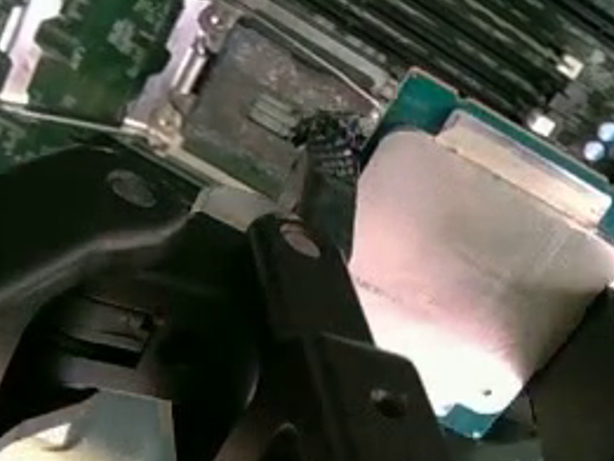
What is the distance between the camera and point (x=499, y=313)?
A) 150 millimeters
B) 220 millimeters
A

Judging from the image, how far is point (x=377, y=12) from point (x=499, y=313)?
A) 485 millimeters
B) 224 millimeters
B

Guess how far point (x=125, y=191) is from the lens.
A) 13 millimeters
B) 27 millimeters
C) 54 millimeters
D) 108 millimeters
D

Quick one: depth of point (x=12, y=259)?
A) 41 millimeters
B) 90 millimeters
B

